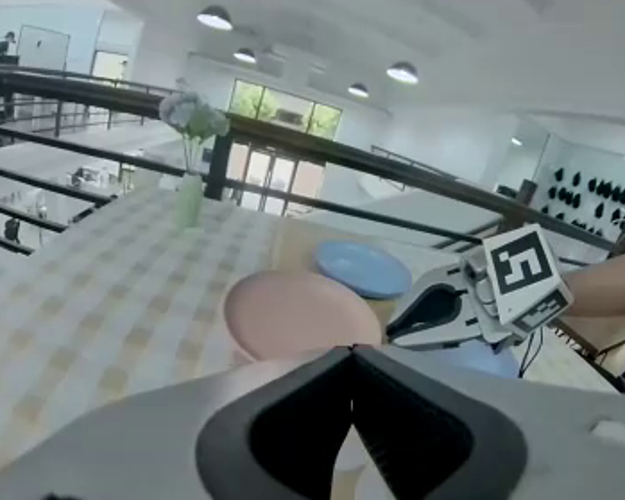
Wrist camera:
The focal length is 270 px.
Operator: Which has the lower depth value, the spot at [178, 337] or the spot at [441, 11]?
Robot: The spot at [178, 337]
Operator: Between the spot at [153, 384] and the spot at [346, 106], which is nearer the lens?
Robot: The spot at [153, 384]
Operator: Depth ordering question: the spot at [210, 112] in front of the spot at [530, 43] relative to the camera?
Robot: Yes
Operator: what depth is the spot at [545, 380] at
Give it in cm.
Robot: 41.4 cm
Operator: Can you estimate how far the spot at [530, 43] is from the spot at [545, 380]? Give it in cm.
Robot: 441.5 cm
